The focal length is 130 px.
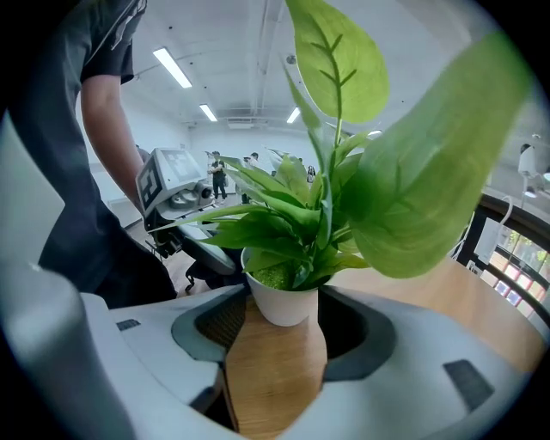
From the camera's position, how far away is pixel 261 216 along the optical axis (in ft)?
0.366

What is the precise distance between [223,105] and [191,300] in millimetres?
4804

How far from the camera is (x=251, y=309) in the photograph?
0.171m

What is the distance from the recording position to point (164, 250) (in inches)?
6.46

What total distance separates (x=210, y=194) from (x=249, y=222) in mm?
113

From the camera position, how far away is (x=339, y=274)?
0.245m

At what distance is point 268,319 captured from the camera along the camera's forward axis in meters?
0.149

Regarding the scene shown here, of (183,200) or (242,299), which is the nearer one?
(242,299)

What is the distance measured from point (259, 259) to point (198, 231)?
0.090m

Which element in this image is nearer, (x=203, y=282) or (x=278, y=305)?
(x=278, y=305)

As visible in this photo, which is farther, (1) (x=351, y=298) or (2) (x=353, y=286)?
(2) (x=353, y=286)

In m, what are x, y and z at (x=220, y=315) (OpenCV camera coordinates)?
(-0.038, 0.062, 0.069)

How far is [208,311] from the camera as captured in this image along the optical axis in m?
0.061

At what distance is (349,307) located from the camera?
66 mm

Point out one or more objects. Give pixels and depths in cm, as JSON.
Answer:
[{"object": "pot", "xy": [282, 301], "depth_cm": 11.9}]

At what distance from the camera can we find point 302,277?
12.2 cm

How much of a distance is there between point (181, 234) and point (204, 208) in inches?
2.53

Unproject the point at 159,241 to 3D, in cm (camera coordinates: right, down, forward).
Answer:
(-16.2, 2.7, 13.9)
